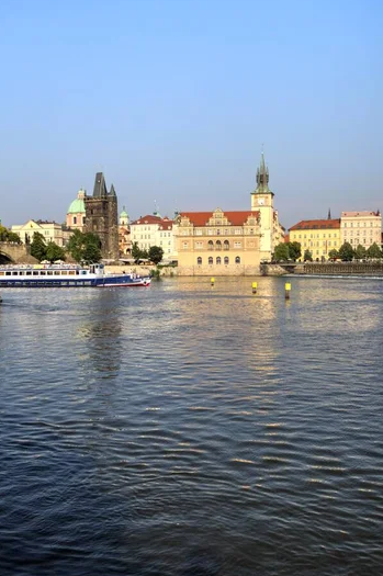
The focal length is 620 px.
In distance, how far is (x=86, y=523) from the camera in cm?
893

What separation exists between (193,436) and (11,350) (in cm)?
1704

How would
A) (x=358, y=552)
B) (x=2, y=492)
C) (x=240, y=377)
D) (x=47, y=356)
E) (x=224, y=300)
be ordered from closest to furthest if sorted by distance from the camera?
(x=358, y=552) < (x=2, y=492) < (x=240, y=377) < (x=47, y=356) < (x=224, y=300)

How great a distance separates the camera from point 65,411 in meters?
15.7

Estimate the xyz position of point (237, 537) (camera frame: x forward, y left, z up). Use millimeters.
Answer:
(8476, -642, -3471)

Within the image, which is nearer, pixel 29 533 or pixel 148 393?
pixel 29 533

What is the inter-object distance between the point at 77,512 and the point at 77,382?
1066cm

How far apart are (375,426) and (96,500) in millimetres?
7183

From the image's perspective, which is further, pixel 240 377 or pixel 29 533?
pixel 240 377

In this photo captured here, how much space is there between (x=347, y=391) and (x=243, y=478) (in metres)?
8.19

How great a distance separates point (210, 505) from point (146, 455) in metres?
2.66

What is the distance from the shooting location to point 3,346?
29.8 m

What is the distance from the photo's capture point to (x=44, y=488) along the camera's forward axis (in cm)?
1029

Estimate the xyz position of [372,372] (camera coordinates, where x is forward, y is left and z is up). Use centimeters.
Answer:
(2133, -632, -295)

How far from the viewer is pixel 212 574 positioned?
7455mm

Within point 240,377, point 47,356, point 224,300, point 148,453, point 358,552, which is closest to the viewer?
point 358,552

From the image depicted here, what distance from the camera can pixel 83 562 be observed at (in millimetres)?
7813

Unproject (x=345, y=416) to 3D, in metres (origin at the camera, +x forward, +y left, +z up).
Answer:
(14.95, -3.76, -3.15)

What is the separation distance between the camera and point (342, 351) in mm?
26680

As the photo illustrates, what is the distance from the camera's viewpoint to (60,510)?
937 cm

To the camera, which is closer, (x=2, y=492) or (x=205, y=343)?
(x=2, y=492)

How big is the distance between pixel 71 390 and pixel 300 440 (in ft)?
26.7

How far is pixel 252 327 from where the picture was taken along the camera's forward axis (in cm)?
3701
